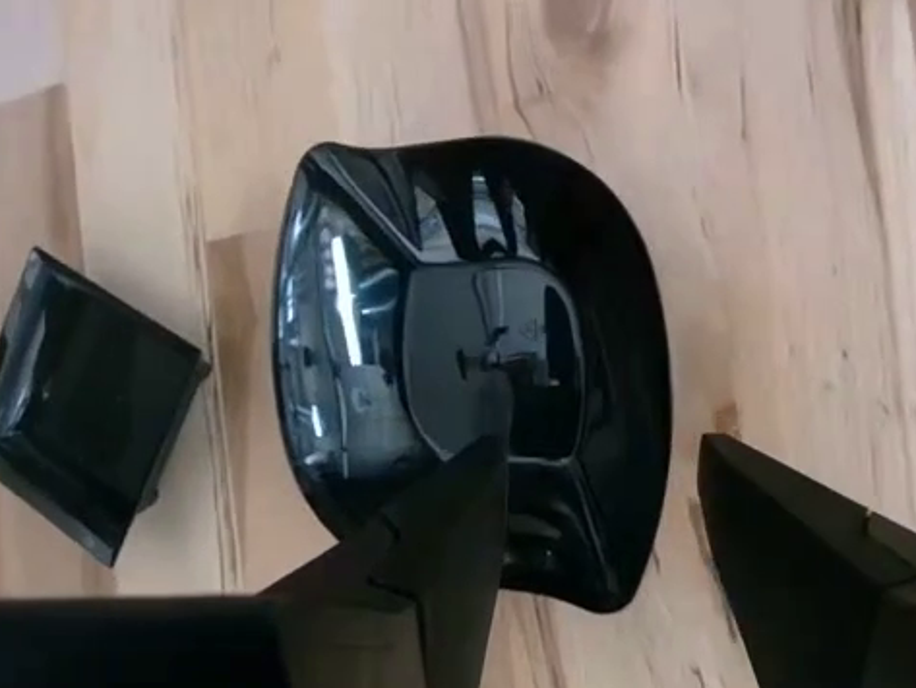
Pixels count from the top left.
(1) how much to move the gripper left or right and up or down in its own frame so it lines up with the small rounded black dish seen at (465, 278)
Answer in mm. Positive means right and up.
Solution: (-28, 24)
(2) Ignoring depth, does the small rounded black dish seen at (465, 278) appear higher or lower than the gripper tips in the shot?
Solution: higher
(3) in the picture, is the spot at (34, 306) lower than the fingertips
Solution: no
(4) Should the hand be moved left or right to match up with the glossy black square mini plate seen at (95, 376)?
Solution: left
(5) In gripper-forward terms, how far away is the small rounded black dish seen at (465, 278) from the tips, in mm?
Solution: 29
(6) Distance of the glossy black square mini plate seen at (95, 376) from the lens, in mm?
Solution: 162
